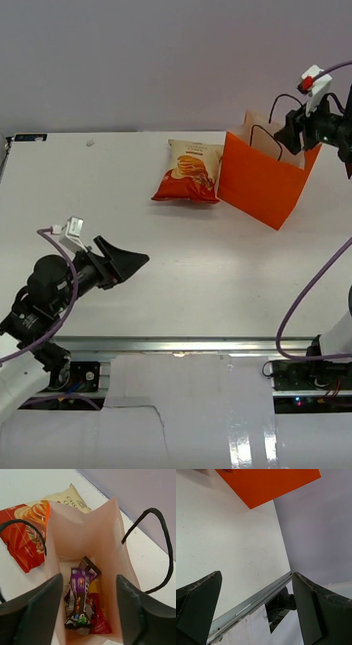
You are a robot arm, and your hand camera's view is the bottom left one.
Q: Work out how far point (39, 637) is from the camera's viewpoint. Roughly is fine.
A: 9 cm
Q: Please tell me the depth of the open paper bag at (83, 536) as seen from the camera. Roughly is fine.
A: 31 cm
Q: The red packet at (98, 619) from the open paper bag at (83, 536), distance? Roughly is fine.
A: 21 cm
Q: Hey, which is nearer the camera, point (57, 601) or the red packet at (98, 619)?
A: point (57, 601)
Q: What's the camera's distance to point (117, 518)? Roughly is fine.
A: 24 cm
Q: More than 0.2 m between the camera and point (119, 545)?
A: yes
